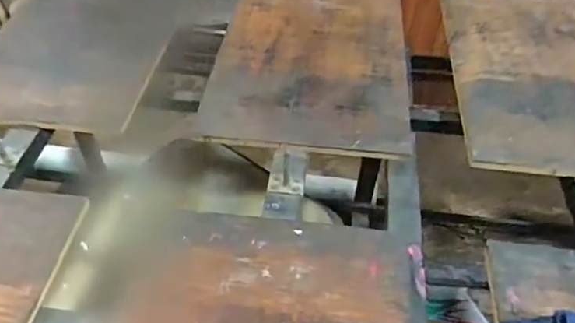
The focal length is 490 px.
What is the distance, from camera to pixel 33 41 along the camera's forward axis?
41.01 inches

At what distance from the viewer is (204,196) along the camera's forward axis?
1.576 m

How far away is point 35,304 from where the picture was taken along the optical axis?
2.144 feet

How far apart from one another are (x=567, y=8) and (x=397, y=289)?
0.903 meters

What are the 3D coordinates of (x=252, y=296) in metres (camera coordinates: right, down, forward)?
(-0.048, 0.184, 0.657)

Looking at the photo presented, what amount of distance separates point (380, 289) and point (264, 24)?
72.3 cm

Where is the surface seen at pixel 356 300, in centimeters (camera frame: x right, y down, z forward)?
(9.4, 18.9, 66.7)

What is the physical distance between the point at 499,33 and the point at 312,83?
1.446 feet

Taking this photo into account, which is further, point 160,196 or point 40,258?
point 160,196

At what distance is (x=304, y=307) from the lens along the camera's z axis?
0.657 m

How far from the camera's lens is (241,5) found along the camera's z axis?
3.989 feet

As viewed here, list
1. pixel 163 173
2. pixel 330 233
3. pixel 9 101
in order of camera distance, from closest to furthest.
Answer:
pixel 330 233
pixel 9 101
pixel 163 173

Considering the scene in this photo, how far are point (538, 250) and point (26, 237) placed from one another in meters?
0.789

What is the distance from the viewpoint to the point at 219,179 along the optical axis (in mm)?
1579

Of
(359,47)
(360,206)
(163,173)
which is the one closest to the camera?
(359,47)

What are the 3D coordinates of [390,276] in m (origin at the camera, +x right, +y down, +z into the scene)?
(0.146, 0.164, 0.700)

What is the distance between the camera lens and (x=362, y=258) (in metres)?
0.718

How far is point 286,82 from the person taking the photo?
3.314 feet

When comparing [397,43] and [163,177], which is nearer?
[397,43]

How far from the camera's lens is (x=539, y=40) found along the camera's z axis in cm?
113.4

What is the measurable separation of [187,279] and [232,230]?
0.367ft

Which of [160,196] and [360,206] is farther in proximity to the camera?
[360,206]

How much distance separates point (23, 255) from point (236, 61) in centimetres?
57.5
